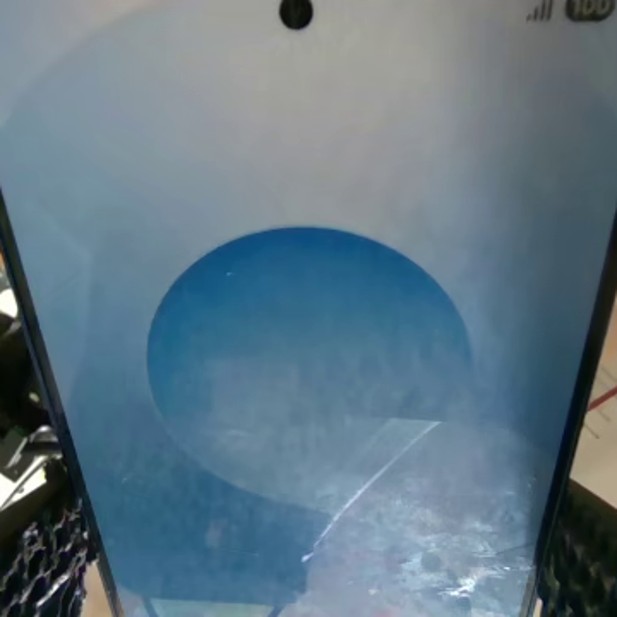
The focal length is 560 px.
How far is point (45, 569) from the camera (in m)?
0.08
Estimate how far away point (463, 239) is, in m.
0.07
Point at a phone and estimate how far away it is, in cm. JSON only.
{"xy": [311, 185], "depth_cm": 6.6}
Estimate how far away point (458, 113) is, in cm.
6.1
